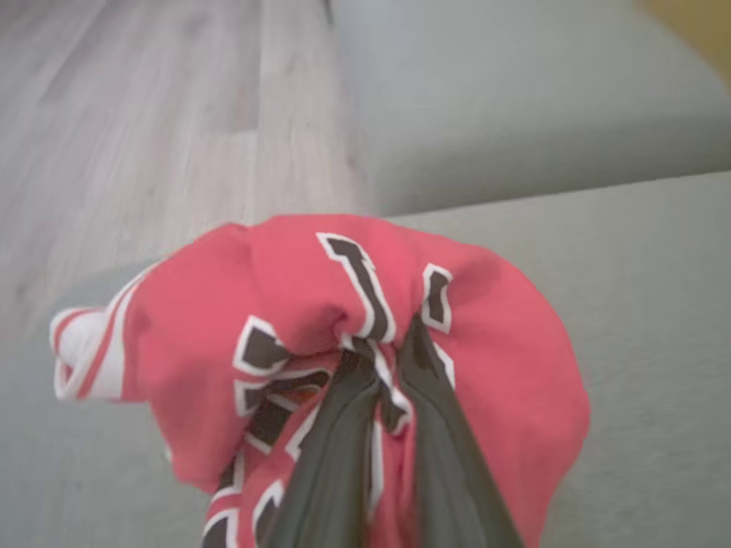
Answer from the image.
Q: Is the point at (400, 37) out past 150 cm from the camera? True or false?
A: False
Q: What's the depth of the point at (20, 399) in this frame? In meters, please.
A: Approximately 0.289 m
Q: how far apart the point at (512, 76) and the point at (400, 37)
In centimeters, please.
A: Approximately 21.4 cm
